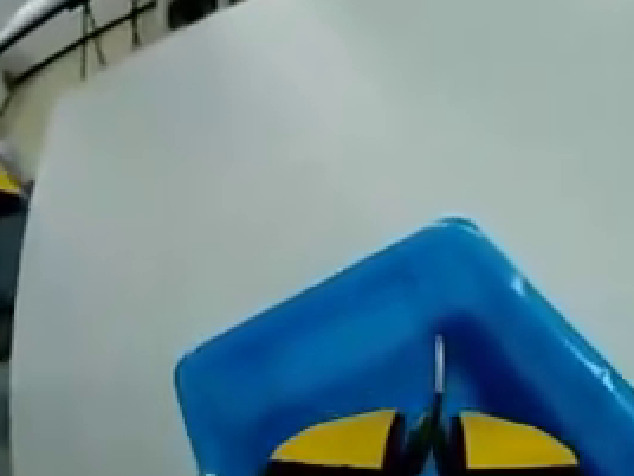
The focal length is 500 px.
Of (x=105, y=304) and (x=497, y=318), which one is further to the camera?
(x=105, y=304)

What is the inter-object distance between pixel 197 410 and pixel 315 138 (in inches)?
8.93

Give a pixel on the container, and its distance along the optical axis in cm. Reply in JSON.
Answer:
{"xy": [346, 356], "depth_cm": 20.0}

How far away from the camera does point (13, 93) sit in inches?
135.40

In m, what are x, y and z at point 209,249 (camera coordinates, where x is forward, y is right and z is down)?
(0.296, -0.065, 0.008)

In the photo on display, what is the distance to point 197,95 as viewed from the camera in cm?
45.4

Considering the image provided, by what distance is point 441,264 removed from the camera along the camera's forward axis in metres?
0.184

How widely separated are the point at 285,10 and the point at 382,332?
481 millimetres

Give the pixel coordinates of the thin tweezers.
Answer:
(438, 370)

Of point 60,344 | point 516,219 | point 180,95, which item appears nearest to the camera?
point 516,219

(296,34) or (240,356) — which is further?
(296,34)

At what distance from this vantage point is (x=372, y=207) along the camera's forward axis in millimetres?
278

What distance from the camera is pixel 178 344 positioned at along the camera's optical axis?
252 mm

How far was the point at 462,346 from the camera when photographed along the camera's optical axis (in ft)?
0.640

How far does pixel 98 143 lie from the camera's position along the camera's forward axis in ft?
1.495

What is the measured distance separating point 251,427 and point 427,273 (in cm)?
9.1

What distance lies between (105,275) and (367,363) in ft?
0.636

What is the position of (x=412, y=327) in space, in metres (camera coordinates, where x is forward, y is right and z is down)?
(0.204, 0.039, 0.038)

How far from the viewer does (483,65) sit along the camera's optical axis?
34.7cm
